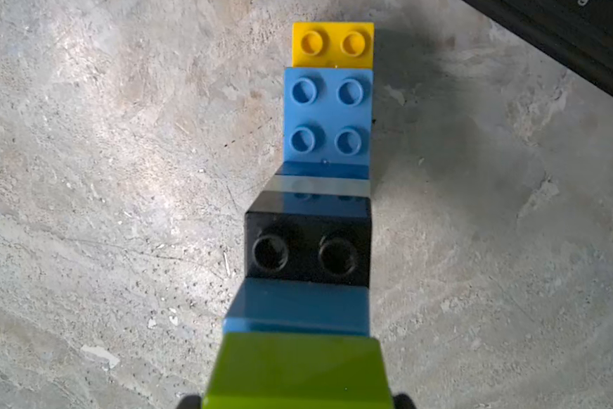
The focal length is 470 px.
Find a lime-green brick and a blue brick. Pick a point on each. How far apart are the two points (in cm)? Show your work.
Lime-green brick: pixel (297, 407), depth ~ 8.1 cm
Blue brick: pixel (273, 305), depth ~ 11.4 cm
Gap in the image plane ~ 0.8 cm
Depth gap = 11.4 - 8.1 = 3.3 cm
Total distance = sqrt(gap in the image plane**2 + depth gap**2) = sqrt(0.8**2 + 3.3**2) = 3.4 cm
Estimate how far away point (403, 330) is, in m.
0.245
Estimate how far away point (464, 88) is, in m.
0.218
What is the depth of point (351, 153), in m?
0.165
